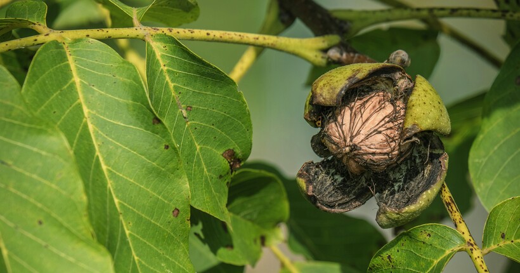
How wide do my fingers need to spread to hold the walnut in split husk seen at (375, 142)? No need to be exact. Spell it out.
Two inches.
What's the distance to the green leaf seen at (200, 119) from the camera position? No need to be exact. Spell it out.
Twelve inches.
